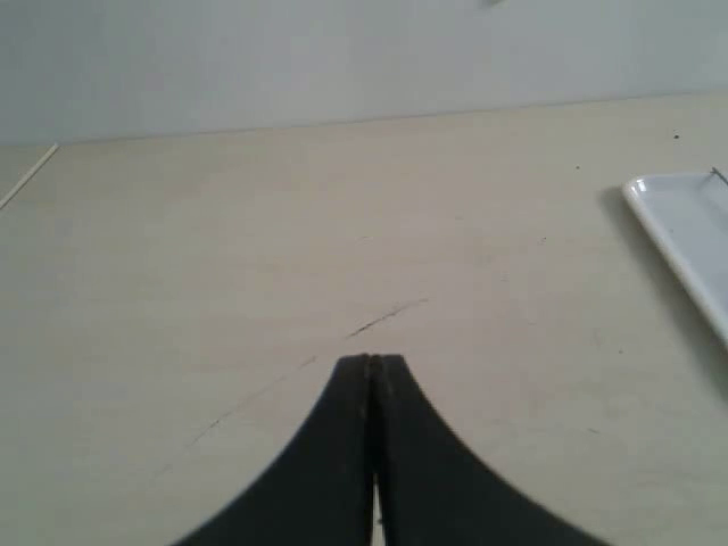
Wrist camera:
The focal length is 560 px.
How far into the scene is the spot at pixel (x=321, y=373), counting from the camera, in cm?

The depth is 35.4 cm.

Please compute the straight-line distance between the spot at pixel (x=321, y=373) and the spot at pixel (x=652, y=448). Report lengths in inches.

7.4 in

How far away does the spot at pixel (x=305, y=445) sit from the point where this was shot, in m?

0.082 m.

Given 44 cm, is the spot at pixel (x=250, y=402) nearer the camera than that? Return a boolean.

true

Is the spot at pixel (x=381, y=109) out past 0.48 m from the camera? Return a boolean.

true

